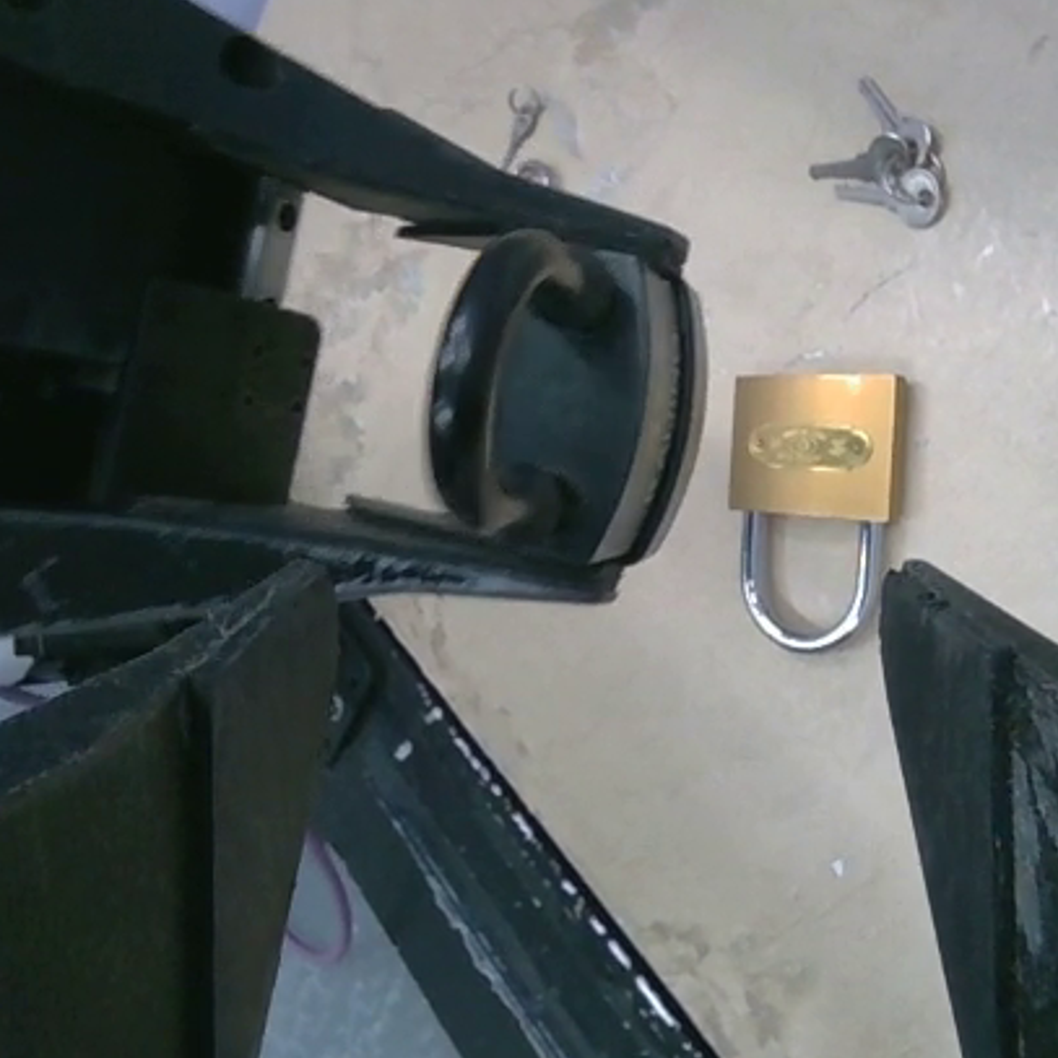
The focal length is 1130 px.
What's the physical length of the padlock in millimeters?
roughly 99 mm
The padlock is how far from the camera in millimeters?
roughly 399 mm
